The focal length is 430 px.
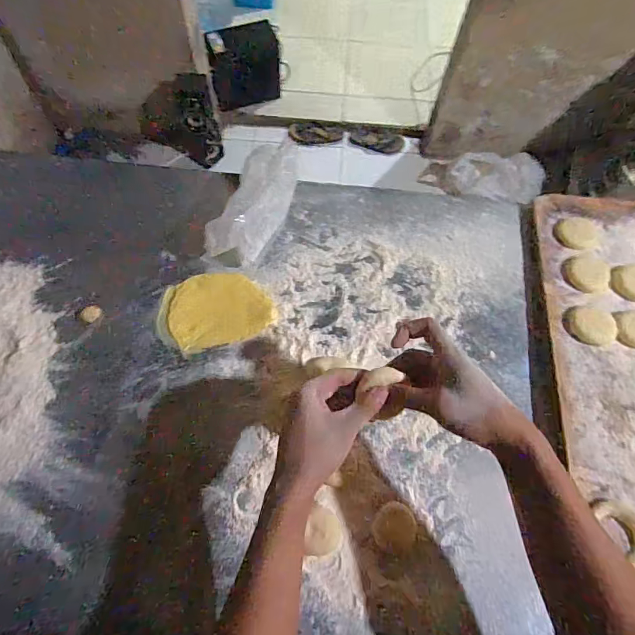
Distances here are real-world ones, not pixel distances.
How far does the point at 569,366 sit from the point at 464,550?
26.0 cm

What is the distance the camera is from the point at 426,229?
2.174 ft

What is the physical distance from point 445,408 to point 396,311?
22.9cm

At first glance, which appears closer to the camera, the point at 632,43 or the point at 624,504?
the point at 624,504

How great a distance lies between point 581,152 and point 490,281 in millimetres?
1477

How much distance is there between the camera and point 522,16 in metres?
1.503

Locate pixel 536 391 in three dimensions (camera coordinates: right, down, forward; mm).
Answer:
(279, 95, 563)

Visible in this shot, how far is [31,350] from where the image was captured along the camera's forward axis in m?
0.545

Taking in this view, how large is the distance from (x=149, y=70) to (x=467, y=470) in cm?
158.9

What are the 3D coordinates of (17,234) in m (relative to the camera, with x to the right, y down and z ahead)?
(-0.469, -0.130, 0.646)

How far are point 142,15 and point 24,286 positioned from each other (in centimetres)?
120.9

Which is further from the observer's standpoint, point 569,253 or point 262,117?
point 262,117

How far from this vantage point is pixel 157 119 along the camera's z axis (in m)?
1.560

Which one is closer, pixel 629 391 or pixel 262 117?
pixel 629 391

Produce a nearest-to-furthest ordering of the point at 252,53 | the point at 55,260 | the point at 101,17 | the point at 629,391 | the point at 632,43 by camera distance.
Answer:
the point at 629,391
the point at 55,260
the point at 101,17
the point at 632,43
the point at 252,53

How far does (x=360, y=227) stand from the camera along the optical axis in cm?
65.5

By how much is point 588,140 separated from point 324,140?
104.2cm

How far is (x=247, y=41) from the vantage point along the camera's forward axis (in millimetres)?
1827

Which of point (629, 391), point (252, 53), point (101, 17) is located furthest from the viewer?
point (252, 53)

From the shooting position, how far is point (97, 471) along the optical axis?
50.2 cm

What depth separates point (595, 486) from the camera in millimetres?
495

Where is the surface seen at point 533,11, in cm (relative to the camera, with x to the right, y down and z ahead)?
(73.5, -105.1, 150.4)

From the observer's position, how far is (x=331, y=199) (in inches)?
26.41
